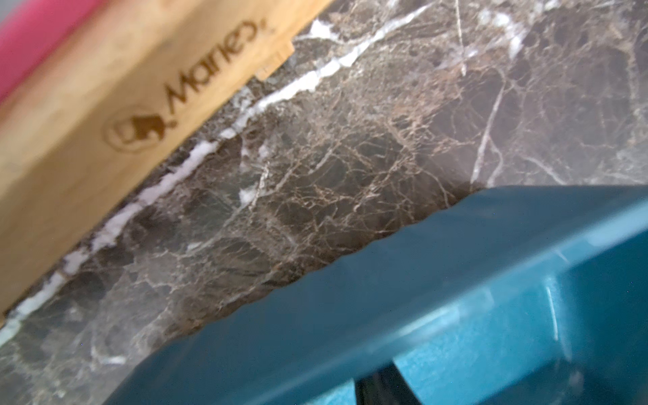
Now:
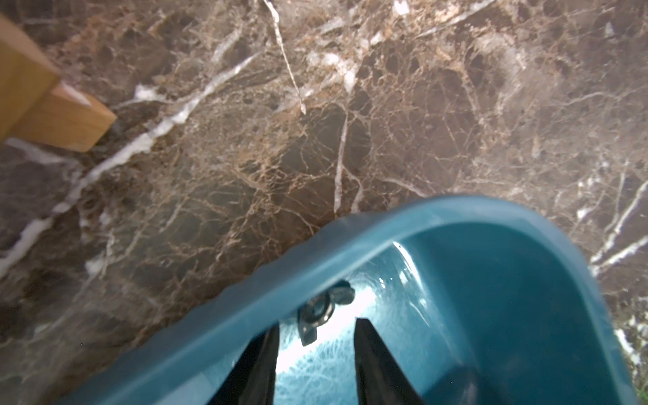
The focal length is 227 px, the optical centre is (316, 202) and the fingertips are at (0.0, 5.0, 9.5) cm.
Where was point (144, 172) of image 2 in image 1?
[305, 111]
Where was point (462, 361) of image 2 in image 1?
[571, 355]
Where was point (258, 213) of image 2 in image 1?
[400, 170]
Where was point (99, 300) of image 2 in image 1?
[245, 229]
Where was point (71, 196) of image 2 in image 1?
[238, 124]
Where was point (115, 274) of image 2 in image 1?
[263, 207]
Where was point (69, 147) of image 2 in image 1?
[254, 72]
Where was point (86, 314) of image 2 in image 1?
[232, 240]
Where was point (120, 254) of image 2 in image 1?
[271, 189]
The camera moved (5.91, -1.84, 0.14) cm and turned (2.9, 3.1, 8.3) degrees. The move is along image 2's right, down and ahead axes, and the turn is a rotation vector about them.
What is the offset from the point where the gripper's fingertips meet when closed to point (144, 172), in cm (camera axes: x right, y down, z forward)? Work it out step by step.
Match in image 1: (305, 111)
Lens distortion: small
Corrected for the turn = (305, 111) rotated by (-2.9, -3.1, -8.3) degrees = (281, 127)
Disparity in x = 281 − 144 = 137 px
Pixels from centre = 281 − 316 = -35 px
Depth = (focal length × move right − pixels from centre × move ahead) ÷ disparity = (227 × 5.91 − (-35) × 0.14) ÷ 137 = (1341.57 − (-4.9)) ÷ 137 = 1346.47 ÷ 137 = 9.8 cm
Right of the camera = (x − centre x) × depth ÷ focal length = (144 − 316) × 9.8 ÷ 227 = -7.4 cm
Down from the camera = (y − centre y) × depth ÷ focal length = (172 − 202) × 9.8 ÷ 227 = -1.3 cm
From the fingertips = (right, down, depth) − fingertips = (-7.4, -1.3, 9.8) − (0.0, 5.0, 9.5) = (-7.4, -6.3, 0.3) cm
If I closed now, would that point be between the fingertips? no
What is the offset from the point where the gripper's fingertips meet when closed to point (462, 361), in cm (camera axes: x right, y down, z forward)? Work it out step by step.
Match in image 1: (571, 355)
Lens distortion: small
Corrected for the turn = (571, 355) rotated by (-2.9, -3.1, -8.3) degrees = (571, 325)
Disparity in x = 571 − 462 = 109 px
Pixels from centre = 571 − 316 = 255 px
Depth = (focal length × move right − pixels from centre × move ahead) ÷ disparity = (227 × 5.91 − 255 × 0.14) ÷ 109 = (1341.57 − 35.7) ÷ 109 = 1305.87 ÷ 109 = 12.0 cm
Right of the camera ≈ 7.8 cm
Down from the camera ≈ 7.9 cm
From the fingertips = (right, down, depth) − fingertips = (7.8, 7.9, 12.0) − (0.0, 5.0, 9.5) = (7.8, 2.9, 2.5) cm
If I closed now, would that point be between the fingertips? no
